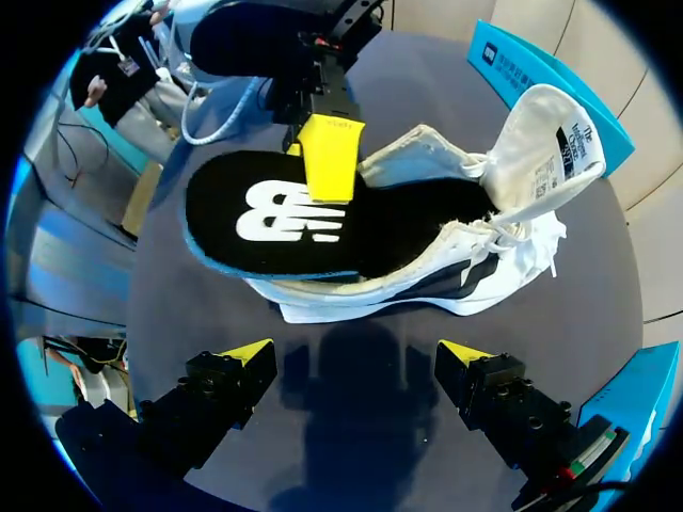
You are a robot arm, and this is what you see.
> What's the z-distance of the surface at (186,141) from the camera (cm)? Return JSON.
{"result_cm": 27.6}
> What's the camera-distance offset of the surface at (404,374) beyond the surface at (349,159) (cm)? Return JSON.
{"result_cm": 7.9}
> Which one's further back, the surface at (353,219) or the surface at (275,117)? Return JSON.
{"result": "surface at (275,117)"}
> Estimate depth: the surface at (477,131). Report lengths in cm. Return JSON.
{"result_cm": 25.5}
